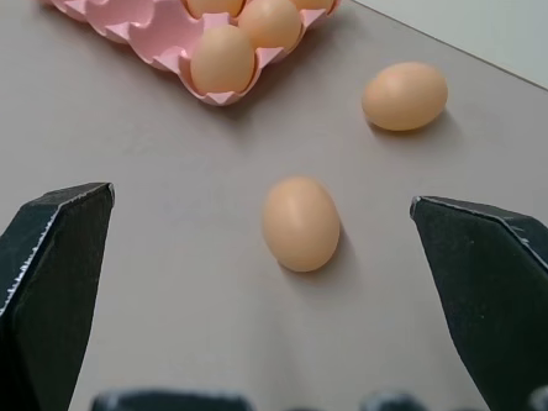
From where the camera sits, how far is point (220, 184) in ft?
0.869

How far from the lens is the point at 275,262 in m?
0.237

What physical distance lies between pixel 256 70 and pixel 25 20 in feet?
0.709

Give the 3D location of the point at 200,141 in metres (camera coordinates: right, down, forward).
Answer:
(-0.044, -0.038, 0.286)

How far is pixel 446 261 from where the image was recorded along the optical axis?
9.5 cm

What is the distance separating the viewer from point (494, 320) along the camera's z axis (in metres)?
0.080

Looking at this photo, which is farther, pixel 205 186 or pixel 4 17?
pixel 4 17

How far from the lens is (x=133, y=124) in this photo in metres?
0.296

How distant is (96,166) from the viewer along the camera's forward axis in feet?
0.899

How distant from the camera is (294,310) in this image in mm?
222

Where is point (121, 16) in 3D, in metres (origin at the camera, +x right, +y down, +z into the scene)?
(-0.107, -0.133, 0.326)

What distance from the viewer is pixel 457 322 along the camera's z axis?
0.092 metres

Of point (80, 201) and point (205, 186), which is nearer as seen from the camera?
point (80, 201)

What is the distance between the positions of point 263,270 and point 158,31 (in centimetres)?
17.0

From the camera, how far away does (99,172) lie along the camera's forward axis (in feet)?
0.890

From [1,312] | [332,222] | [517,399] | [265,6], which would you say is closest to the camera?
[1,312]

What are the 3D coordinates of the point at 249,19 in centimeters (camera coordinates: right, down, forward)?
(-1.5, -11.5, 29.4)

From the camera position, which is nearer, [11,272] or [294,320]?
[11,272]

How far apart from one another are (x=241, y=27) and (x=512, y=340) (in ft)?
0.867

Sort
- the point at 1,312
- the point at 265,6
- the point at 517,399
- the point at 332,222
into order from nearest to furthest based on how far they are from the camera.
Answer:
the point at 1,312
the point at 517,399
the point at 332,222
the point at 265,6

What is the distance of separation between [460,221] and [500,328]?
0.062 feet

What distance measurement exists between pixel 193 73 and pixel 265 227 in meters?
0.115
